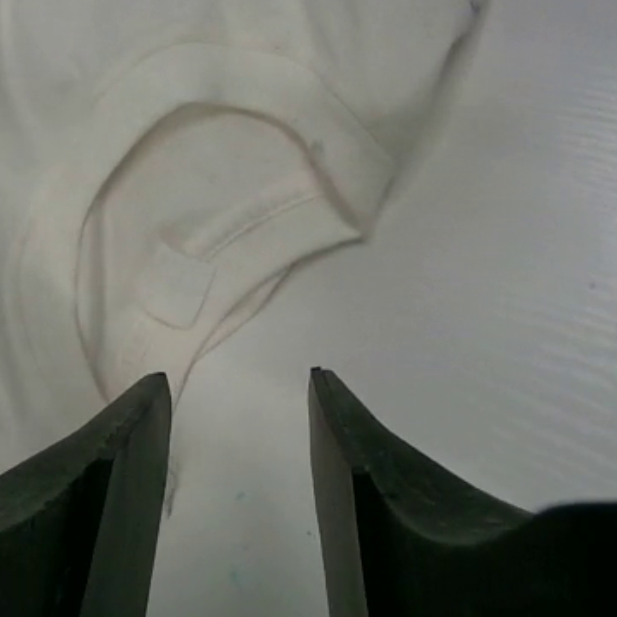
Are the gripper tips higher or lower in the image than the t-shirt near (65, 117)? Lower
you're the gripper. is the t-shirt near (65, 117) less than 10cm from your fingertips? No
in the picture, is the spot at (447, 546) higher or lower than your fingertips Lower
